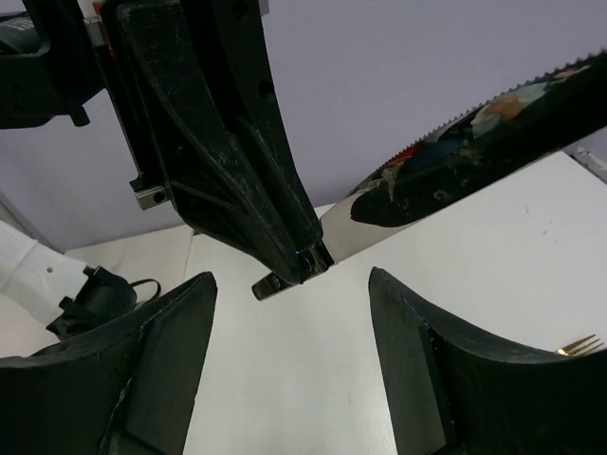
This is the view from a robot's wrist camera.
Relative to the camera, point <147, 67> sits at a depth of 14 cm.
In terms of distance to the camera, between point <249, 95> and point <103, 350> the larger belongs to point <249, 95>.
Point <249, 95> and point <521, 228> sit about 51 cm from each other.
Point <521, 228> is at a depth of 54 cm.
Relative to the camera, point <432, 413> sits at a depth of 8 cm.
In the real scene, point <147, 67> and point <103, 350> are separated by 11 cm, point to point.
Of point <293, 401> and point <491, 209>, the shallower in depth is point <293, 401>.
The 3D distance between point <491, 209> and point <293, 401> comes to 42 cm.
